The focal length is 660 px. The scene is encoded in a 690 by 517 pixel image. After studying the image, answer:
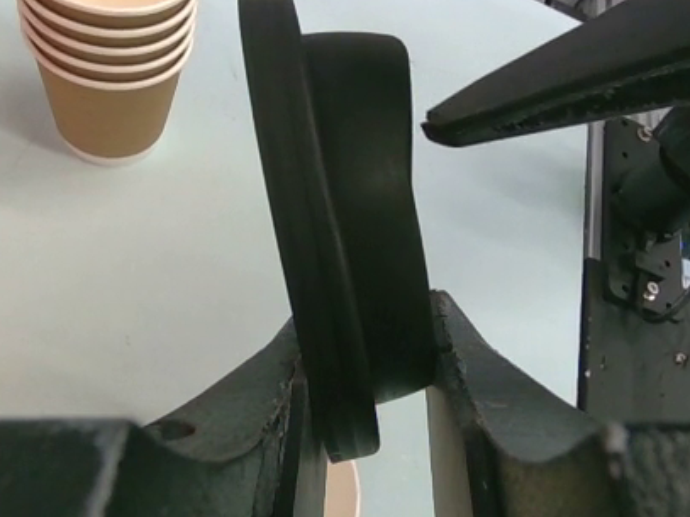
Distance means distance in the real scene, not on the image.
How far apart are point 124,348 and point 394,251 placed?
1.010ft

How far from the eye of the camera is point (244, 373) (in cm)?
9.8

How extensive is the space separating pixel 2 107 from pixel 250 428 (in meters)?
0.415

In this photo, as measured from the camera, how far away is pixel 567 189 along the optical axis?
539 mm

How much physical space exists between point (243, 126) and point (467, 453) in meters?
0.423

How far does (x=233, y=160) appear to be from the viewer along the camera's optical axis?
45.4 centimetres

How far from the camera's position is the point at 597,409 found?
44.4 cm

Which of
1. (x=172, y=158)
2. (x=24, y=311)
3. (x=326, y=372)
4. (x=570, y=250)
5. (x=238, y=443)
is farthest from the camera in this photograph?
(x=570, y=250)

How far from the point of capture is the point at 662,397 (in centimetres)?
46.2

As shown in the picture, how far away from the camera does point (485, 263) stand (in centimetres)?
47.7

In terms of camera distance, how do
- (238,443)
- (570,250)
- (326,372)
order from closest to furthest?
(238,443), (326,372), (570,250)

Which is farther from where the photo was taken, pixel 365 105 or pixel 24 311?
pixel 24 311

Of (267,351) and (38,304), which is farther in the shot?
(38,304)

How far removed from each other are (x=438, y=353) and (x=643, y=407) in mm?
406

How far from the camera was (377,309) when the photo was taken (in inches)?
3.93

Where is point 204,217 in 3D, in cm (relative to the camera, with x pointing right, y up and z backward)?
(-8.9, 2.6, -42.7)

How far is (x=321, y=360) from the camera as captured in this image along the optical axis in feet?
0.307

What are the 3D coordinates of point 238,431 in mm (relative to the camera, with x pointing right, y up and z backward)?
(-12, -19, -76)

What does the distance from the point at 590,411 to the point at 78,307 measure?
0.329m

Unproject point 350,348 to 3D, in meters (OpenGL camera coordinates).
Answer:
(0.001, -0.013, -0.094)

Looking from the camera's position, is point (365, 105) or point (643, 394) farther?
point (643, 394)

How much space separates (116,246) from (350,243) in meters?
0.333

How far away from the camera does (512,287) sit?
474mm
